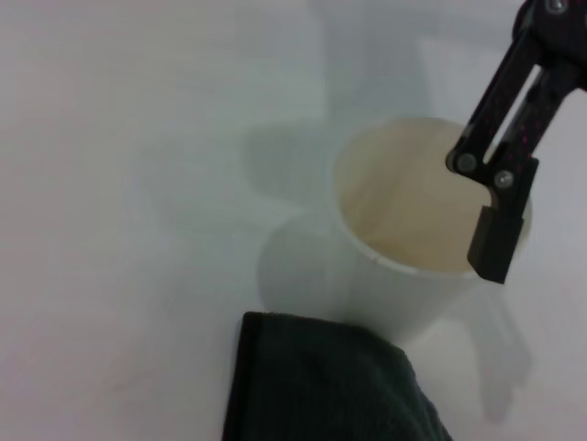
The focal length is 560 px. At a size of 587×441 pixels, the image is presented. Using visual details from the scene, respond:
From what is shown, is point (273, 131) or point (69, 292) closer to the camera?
point (69, 292)

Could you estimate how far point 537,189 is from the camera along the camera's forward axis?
0.997 ft

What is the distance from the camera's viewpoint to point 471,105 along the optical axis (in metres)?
0.337

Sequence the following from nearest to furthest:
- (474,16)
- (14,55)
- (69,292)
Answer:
1. (69,292)
2. (14,55)
3. (474,16)

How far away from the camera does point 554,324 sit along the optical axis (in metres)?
0.258

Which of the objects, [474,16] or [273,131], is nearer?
[273,131]

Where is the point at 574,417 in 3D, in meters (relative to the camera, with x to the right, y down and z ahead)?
(0.119, 0.081, 0.234)

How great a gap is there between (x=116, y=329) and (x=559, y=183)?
0.789ft

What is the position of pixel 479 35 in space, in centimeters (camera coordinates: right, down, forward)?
(12.8, -12.5, 37.7)

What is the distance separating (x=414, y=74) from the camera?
0.349 m

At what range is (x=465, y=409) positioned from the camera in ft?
0.759

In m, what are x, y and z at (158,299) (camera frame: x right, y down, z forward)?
(-0.057, 0.033, 0.246)

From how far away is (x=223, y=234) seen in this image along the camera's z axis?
0.880 feet

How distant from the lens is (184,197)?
0.279 meters

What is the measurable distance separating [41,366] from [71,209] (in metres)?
0.077

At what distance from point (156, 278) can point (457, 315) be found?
13.7 cm

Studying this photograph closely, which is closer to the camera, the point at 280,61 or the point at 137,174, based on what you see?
the point at 137,174

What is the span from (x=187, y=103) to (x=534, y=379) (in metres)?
0.223

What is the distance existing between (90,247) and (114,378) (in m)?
0.064

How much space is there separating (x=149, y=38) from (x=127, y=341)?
0.197m

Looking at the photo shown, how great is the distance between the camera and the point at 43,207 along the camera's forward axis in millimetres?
268

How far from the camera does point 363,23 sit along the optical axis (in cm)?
37.3

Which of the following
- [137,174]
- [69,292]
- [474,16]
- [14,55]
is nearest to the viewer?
[69,292]
